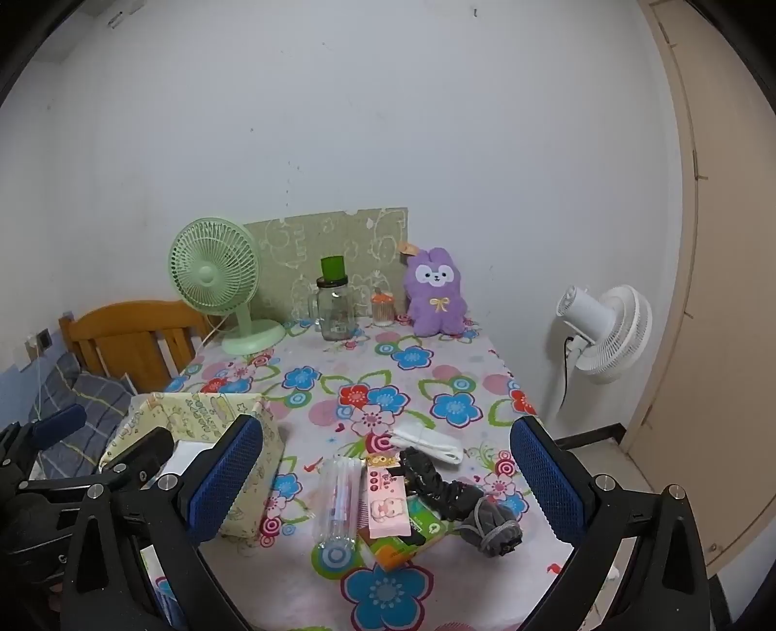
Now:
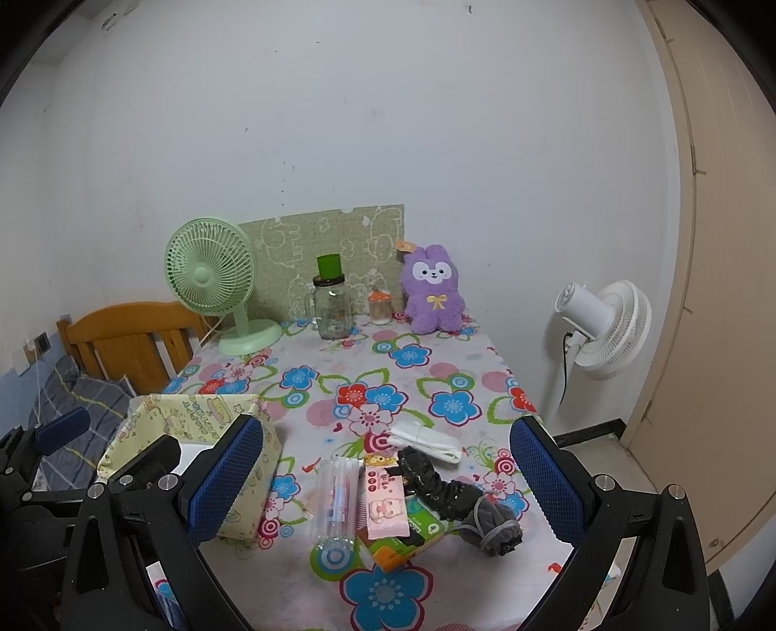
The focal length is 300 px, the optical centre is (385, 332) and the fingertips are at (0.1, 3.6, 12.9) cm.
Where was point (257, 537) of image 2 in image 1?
[258, 535]
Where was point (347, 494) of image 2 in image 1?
[349, 493]
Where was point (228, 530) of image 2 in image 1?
[231, 528]
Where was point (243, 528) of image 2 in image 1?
[245, 526]
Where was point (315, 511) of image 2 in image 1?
[317, 510]
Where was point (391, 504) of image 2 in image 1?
[392, 504]
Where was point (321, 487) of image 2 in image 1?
[323, 486]
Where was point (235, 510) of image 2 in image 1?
[238, 508]
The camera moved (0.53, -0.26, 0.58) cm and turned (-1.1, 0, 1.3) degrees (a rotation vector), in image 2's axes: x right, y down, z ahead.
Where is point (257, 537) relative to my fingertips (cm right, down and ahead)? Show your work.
Same point in image 1: (258, 535)
Lens distortion: too large to triangulate
Estimated depth: about 24.9 cm
Right of the camera: about -14.1 cm
Down from the camera: about 22.4 cm
From the fingertips = (right, down, depth) - fingertips = (-14.1, 22.4, 24.9) - (0.1, 3.6, 12.9) = (-14.2, 18.8, 12.0) cm
Between the fingers? no
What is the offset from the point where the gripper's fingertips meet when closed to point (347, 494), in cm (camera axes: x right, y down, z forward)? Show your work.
Same point in image 1: (349, 493)
Lens distortion: too large to triangulate
Estimated depth: about 27.4 cm
Right of the camera: about -3.9 cm
Down from the camera: about 16.6 cm
From the fingertips = (right, down, depth) - fingertips = (-3.9, 16.6, 27.4) - (0.1, 3.6, 12.9) = (-4.0, 13.0, 14.5) cm
Between the fingers? no
